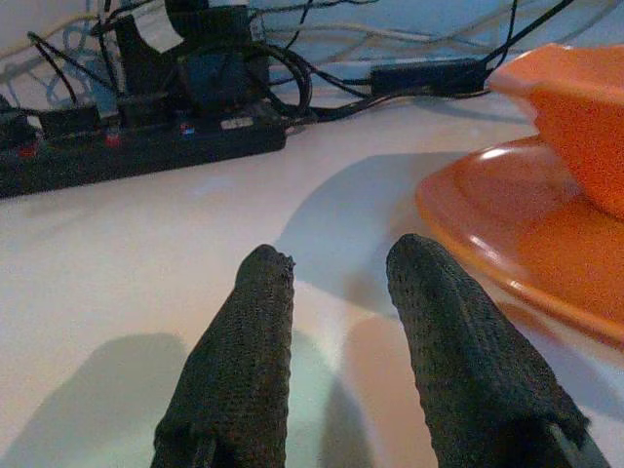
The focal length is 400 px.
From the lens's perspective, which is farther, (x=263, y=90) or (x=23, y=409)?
(x=263, y=90)

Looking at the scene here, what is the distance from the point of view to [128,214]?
0.234 metres

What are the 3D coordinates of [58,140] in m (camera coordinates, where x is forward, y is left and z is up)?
(0.287, 0.188, 0.069)

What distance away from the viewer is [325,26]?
0.508 metres

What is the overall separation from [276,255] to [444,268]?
40 millimetres

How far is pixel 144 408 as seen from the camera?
11.4 centimetres

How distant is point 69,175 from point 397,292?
27.6 cm

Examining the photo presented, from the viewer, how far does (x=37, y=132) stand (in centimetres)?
29.9

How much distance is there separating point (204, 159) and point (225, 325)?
0.257m

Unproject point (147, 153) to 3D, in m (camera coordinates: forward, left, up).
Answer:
(0.293, 0.125, 0.061)

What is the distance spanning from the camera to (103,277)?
6.93 inches

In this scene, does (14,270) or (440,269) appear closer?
(440,269)

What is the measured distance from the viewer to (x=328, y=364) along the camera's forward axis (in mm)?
123

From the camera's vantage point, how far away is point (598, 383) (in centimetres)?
10.9

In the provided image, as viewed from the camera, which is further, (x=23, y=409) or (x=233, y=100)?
(x=233, y=100)

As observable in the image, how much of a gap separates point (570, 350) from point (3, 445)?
0.165 metres

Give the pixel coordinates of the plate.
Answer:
(506, 244)

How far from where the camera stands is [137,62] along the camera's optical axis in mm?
457
